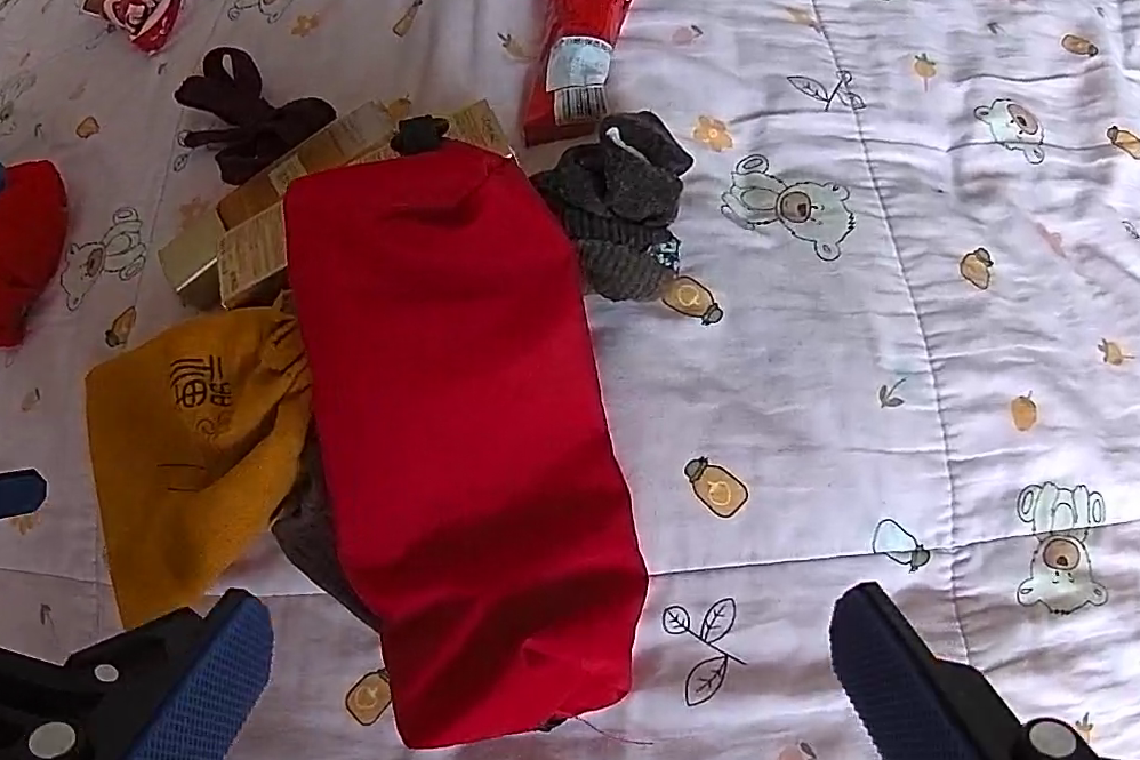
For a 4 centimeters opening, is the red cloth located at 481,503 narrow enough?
no
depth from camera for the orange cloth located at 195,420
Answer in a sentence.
I'd estimate 24.3 centimeters.
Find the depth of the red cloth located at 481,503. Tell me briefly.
Around 21.8 centimeters.
